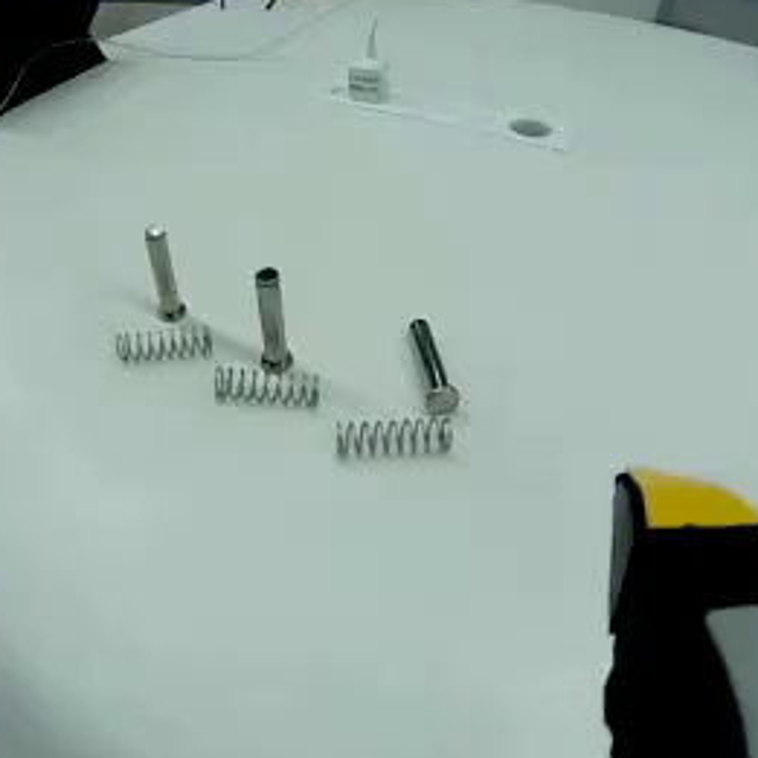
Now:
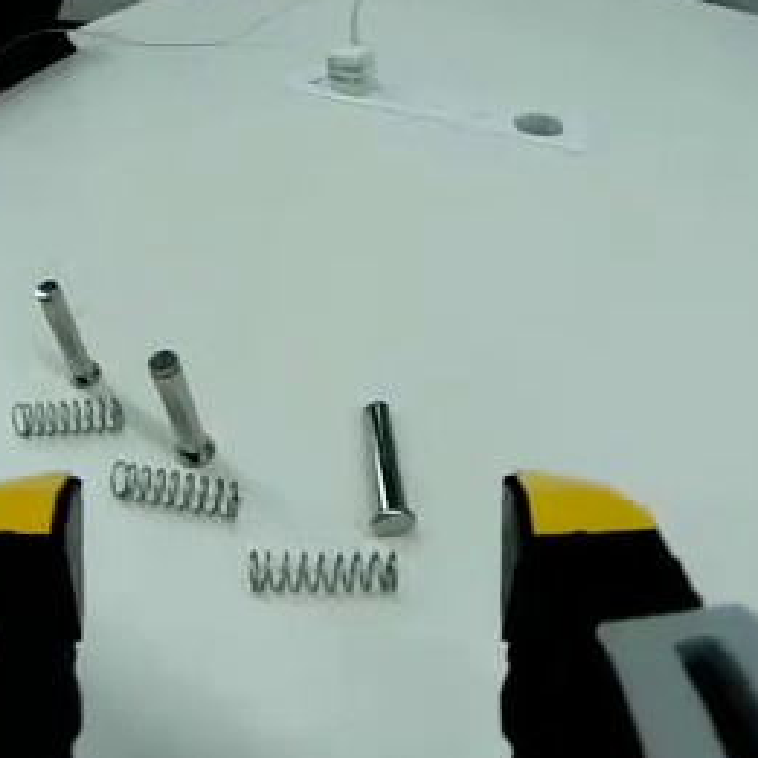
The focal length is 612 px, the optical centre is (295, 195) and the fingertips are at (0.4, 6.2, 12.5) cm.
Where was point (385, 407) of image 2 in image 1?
[425, 323]
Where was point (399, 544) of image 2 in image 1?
[450, 416]
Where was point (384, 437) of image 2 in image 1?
[427, 344]
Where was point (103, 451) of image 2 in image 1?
[195, 367]
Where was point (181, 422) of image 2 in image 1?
[271, 334]
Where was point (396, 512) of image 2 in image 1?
[445, 391]
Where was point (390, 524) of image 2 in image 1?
[441, 400]
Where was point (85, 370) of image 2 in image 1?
[174, 308]
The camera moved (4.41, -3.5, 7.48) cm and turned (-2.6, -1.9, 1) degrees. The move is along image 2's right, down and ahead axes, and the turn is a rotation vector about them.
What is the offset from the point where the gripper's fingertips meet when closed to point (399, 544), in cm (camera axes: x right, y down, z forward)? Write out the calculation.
In image 1: (450, 416)
Lens distortion: too large to triangulate
Depth by eye ≈ 19.4 cm
Right of the camera ≈ 3.8 cm
Down from the camera ≈ 12.7 cm
Offset = (right, down, depth) - fingertips = (3.8, 12.7, 19.4) - (0.4, 6.2, 12.5) = (3.4, 6.5, 6.9) cm
Would closing now pinch that exact spot? no
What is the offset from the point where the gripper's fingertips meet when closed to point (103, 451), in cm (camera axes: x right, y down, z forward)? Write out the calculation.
In image 1: (195, 367)
Lens distortion: too large to triangulate
Depth by eye ≈ 24.1 cm
Right of the camera ≈ -8.4 cm
Down from the camera ≈ 11.2 cm
Offset = (right, down, depth) - fingertips = (-8.4, 11.2, 24.1) - (0.4, 6.2, 12.5) = (-8.8, 5.0, 11.6) cm
Would closing now pinch that exact spot? no
